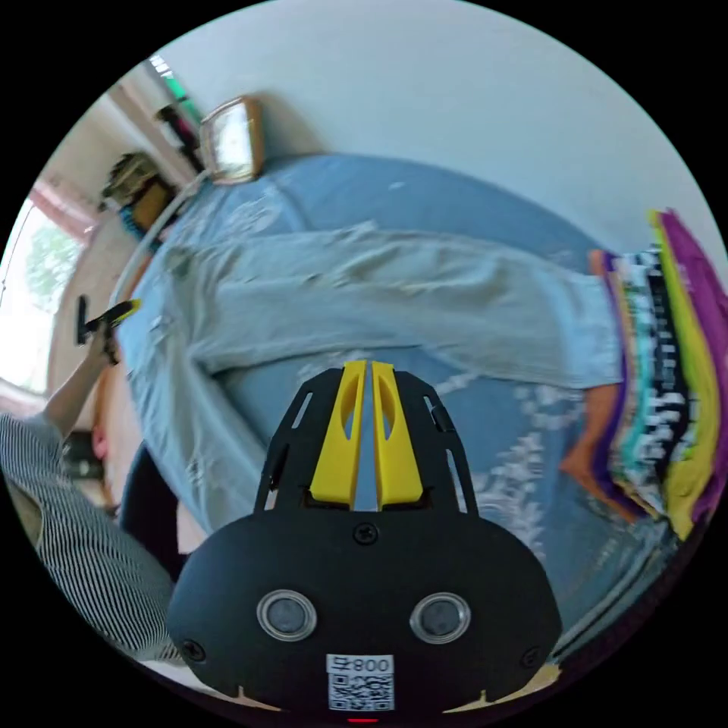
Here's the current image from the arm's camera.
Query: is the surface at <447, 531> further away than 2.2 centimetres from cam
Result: Yep.
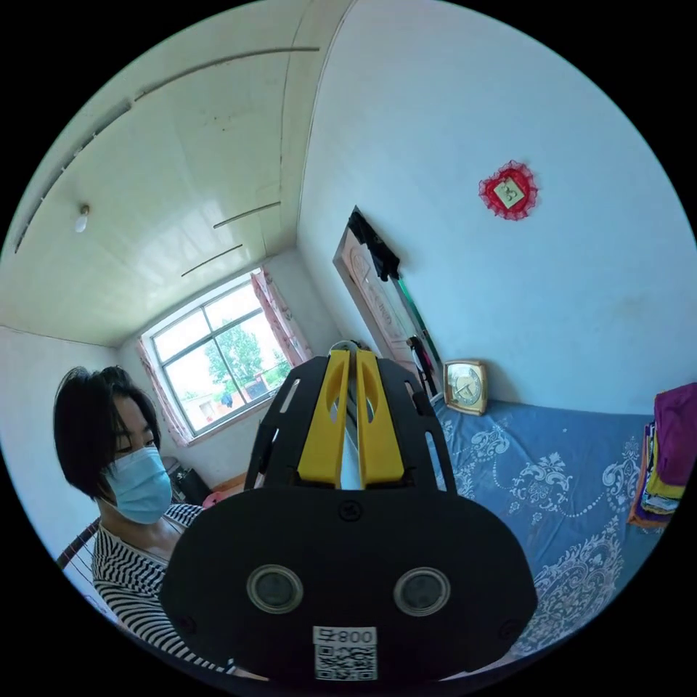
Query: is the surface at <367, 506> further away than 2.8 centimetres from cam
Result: Yep.
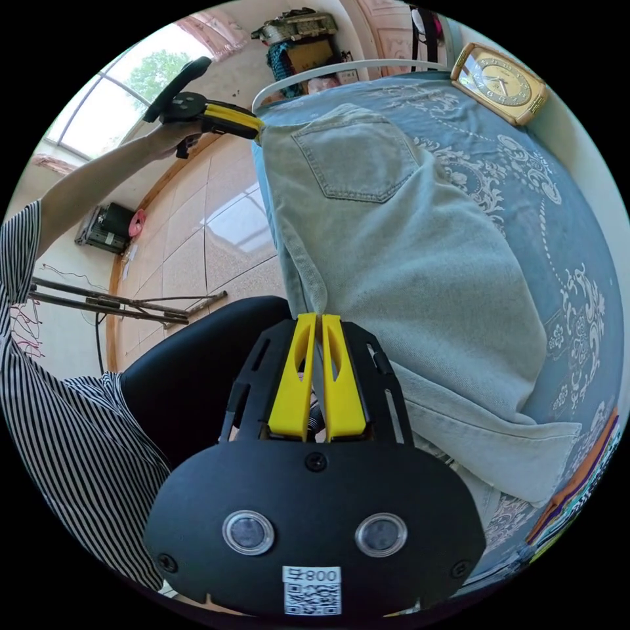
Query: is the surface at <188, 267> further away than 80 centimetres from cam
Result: Yep.
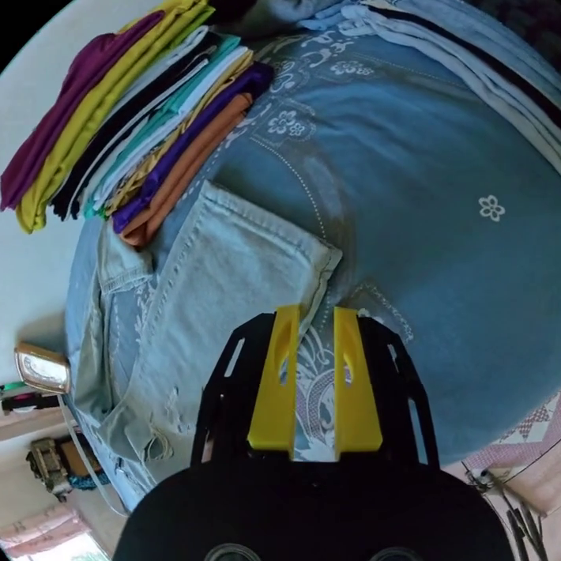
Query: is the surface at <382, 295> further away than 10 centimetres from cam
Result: Yep.
